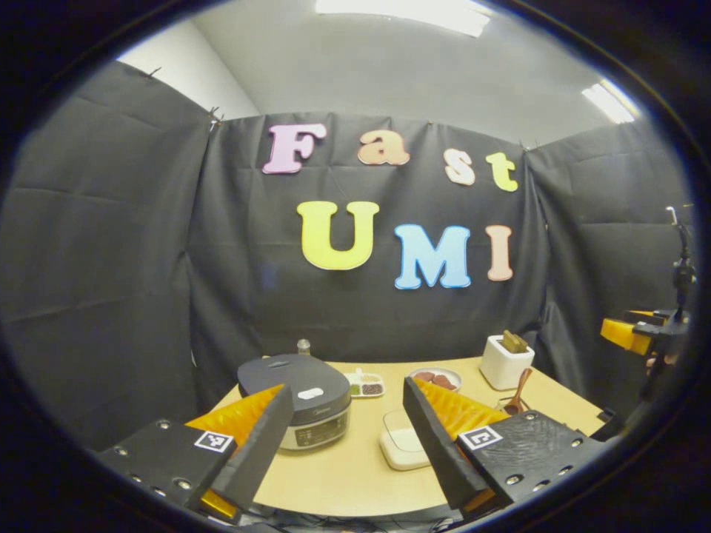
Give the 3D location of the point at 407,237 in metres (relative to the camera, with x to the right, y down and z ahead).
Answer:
(0.249, -0.155, 1.103)

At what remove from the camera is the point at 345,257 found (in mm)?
1066

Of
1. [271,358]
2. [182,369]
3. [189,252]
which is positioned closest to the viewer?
[271,358]

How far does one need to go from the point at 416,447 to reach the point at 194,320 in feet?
3.787

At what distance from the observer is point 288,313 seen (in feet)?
3.475

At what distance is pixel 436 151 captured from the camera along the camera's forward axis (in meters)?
1.130

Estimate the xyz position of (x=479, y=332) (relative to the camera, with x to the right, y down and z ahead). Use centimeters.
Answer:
(67.5, 39.5, 111.1)

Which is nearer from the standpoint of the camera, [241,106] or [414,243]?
[414,243]

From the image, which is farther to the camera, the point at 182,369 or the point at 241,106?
the point at 241,106

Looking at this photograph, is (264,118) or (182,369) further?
(264,118)

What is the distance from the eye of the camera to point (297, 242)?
106.8 cm

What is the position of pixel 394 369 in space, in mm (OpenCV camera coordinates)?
(179, 523, 966)

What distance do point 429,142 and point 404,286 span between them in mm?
928

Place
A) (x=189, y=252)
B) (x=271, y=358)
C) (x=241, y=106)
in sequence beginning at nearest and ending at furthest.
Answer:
(x=271, y=358)
(x=189, y=252)
(x=241, y=106)

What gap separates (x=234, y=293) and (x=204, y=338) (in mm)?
337

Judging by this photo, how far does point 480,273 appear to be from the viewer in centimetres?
111.5

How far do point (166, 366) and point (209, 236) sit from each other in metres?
0.746

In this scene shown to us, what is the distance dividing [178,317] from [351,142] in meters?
1.319

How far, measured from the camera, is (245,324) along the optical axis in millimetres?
1040

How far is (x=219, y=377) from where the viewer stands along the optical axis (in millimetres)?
992

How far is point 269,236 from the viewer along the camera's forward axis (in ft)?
3.477

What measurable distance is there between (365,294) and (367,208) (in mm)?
456

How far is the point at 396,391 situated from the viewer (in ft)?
2.483
